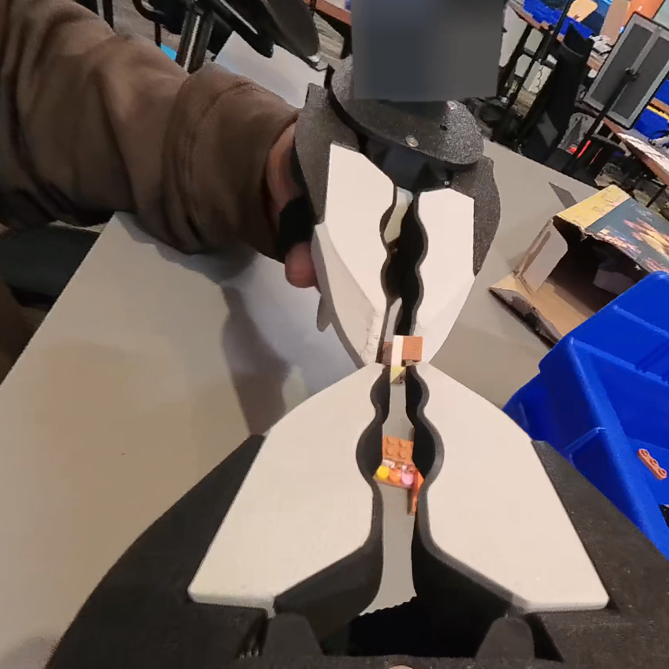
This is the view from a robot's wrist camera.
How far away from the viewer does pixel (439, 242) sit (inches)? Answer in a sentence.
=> Pixel (439, 242) sits 6.8 in from the camera.
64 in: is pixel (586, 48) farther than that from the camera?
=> Yes
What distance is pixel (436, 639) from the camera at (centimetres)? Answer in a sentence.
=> Measured from the camera, pixel (436, 639) is 18.1 cm away.
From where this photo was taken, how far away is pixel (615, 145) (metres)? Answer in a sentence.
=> From the viewpoint of this photo, pixel (615, 145) is 2.241 m away.
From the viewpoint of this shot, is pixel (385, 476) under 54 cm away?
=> Yes
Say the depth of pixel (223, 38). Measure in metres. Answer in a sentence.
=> The range from the camera to pixel (223, 38) is 0.732 m.
